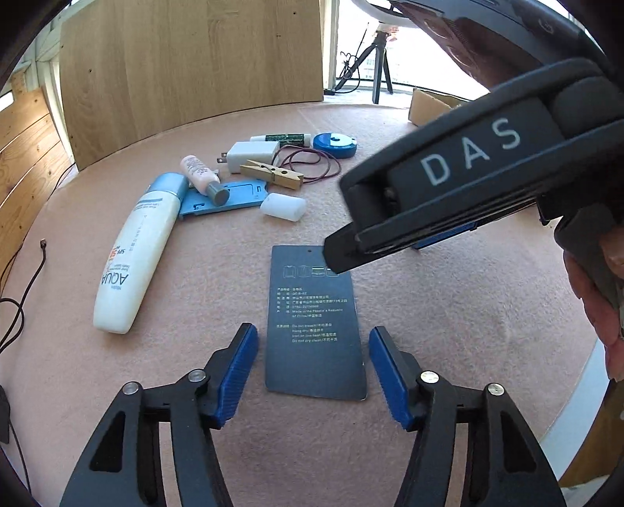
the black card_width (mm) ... 50
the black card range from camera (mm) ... 125
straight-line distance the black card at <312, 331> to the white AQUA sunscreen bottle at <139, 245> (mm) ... 126
